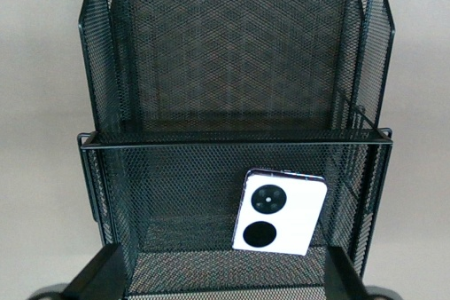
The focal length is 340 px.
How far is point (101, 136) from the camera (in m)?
0.272
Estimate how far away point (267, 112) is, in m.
0.424
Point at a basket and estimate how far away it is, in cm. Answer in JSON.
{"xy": [199, 43], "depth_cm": 38.4}
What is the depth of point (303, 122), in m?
0.434
